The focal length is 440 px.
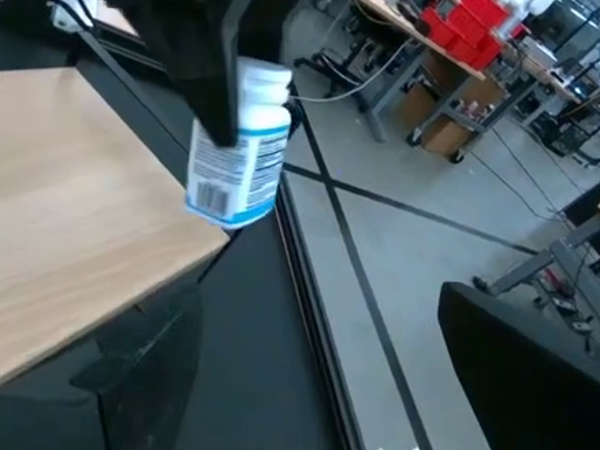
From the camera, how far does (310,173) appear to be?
96.59 inches

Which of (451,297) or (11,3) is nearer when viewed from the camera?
(451,297)

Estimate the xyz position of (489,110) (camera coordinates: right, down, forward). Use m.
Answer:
(1.542, -0.935, 3.654)

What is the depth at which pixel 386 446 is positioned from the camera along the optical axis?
59.95 inches

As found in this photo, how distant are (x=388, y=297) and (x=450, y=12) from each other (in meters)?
1.933

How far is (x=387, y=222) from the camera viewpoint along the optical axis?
257.3 cm

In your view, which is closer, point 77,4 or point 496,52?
point 77,4

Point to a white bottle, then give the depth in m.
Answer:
(242, 147), 0.213 m

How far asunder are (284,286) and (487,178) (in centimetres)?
404.7

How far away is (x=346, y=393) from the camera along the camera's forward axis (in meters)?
0.473

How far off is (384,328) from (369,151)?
1.502m

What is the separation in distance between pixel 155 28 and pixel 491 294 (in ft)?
9.128

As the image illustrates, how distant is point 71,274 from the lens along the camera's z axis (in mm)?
240

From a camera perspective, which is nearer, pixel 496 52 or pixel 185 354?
pixel 185 354

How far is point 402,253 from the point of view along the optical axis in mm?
2441

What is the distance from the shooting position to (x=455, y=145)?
376.1 centimetres

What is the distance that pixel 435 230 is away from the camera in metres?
2.865

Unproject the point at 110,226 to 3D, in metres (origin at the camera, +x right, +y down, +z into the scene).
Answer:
(-0.121, 0.001, 0.274)
